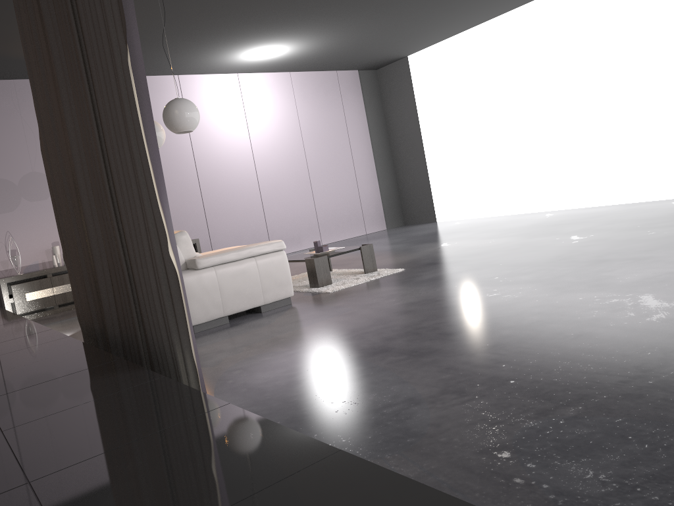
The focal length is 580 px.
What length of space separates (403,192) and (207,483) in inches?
399

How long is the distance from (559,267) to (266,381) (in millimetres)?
2474

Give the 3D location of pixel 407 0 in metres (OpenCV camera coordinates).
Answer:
(0.87, -2.76, 7.21)

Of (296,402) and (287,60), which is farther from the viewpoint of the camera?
(287,60)

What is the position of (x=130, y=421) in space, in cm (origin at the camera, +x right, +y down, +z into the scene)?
(-56, 54, 159)

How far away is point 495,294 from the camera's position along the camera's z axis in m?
3.72

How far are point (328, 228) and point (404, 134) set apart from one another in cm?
231

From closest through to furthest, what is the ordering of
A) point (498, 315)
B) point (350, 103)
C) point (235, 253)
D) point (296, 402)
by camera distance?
1. point (296, 402)
2. point (498, 315)
3. point (235, 253)
4. point (350, 103)

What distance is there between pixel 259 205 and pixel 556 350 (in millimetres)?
7324

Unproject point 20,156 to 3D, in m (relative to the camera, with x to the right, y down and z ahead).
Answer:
(-4.03, -0.86, 7.42)

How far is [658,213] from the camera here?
6115mm

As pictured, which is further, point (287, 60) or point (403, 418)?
point (287, 60)

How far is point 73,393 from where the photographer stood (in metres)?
2.01

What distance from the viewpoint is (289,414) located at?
2272mm

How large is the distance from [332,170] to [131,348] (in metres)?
7.63

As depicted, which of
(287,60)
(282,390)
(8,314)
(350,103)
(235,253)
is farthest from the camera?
(350,103)

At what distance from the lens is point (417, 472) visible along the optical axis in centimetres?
163

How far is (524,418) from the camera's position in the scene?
185 cm

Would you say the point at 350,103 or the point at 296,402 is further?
the point at 350,103

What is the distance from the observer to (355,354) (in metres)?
2.93

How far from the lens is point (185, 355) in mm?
2217

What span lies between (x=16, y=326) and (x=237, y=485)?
12.2ft

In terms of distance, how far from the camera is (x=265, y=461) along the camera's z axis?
1184 millimetres
